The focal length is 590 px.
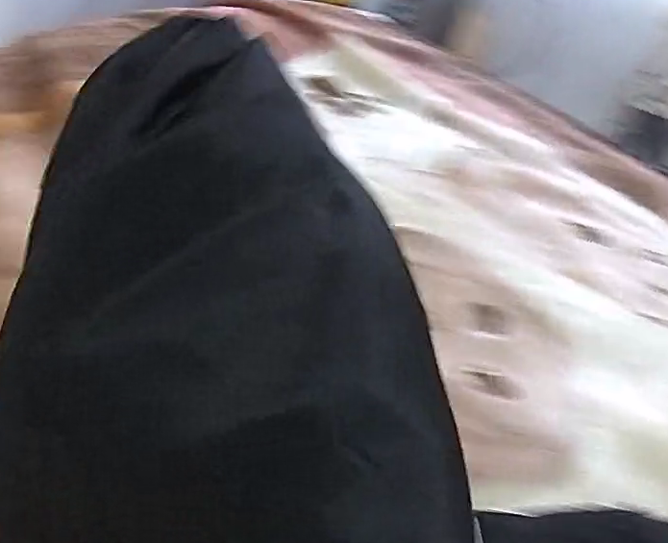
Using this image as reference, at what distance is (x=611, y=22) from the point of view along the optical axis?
5.223ft

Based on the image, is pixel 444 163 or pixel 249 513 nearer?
pixel 249 513

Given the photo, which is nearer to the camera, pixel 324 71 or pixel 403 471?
pixel 403 471

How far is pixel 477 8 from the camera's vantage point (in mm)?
1756

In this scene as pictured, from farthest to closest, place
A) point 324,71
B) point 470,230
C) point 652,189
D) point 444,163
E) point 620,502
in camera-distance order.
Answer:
point 652,189, point 324,71, point 444,163, point 470,230, point 620,502

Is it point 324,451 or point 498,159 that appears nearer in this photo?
point 324,451

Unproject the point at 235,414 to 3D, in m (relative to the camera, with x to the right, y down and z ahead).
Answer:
(-0.014, 0.020, 0.080)

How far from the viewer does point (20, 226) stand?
34.6 cm

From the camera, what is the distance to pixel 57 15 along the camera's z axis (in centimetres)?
125.7

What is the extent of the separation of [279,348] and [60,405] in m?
0.040

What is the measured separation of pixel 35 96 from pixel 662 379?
61.4 centimetres

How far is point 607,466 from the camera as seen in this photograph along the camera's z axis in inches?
13.99

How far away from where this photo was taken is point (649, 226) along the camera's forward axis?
2.528 ft

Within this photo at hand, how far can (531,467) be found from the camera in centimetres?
33.8

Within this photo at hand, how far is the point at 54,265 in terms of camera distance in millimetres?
104

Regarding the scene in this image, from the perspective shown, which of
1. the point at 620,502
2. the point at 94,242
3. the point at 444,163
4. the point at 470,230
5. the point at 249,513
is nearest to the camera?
the point at 249,513

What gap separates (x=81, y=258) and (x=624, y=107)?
186.3 centimetres

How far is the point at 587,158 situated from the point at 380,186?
0.503 metres

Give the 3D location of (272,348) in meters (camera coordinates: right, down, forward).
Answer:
(-0.009, 0.011, 0.087)

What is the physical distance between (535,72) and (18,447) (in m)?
1.952

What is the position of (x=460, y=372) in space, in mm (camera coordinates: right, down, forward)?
(84, 67, 383)

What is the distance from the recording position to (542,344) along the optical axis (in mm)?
448
